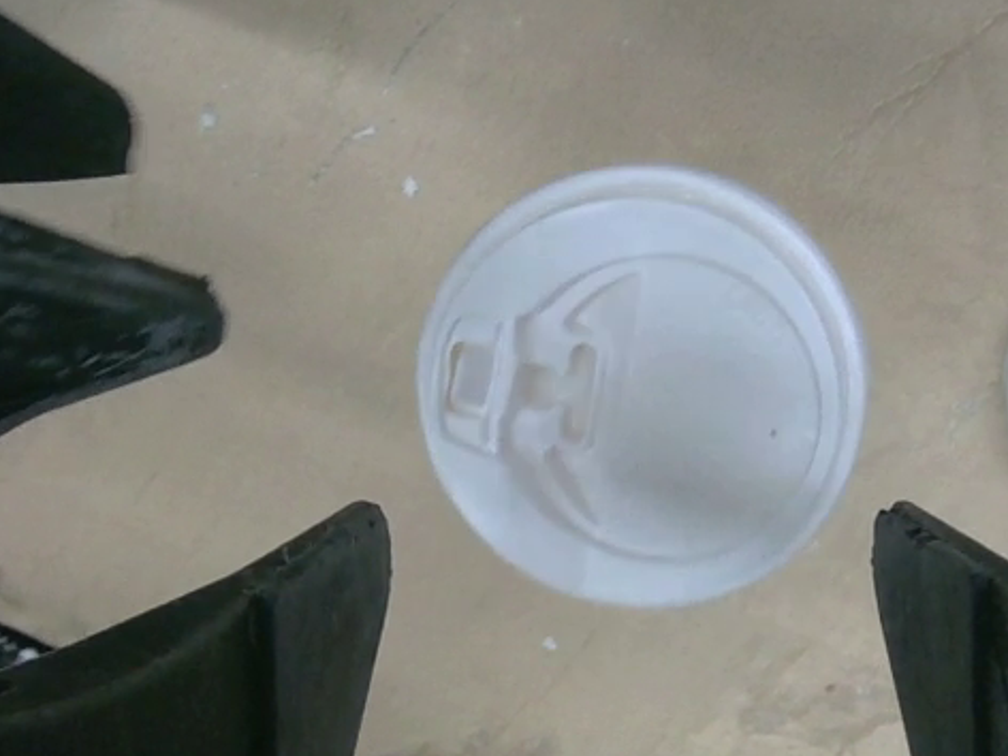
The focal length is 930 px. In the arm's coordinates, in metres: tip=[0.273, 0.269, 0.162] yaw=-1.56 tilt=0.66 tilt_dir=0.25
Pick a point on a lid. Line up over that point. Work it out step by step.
Lid: at (646, 376)
Spot straight below the gripper: (664, 460)
Offset right in the picture ≈ -0.004 m
Offset up in the picture ≈ 0.017 m
Picture right, in the arm's axes = (cos(yaw), sin(yaw)) = (cos(-1.56), sin(-1.56)) = (0.011, -1.000)
Picture up, in the arm's axes = (-sin(yaw), cos(yaw)) = (1.000, 0.011)
Move = offset right * picture right + offset up * picture up = -0.004 * (0.011, -1.000) + 0.017 * (1.000, 0.011) = (0.017, 0.004) m
New position = tip + move = (0.273, 0.269) + (0.017, 0.004) = (0.290, 0.273) m
Length of the move = sqrt(0.017^2 + 0.004^2) = 0.017 m
Already lined up (within 0.02 m)? 0.017 < 0.02, so yes
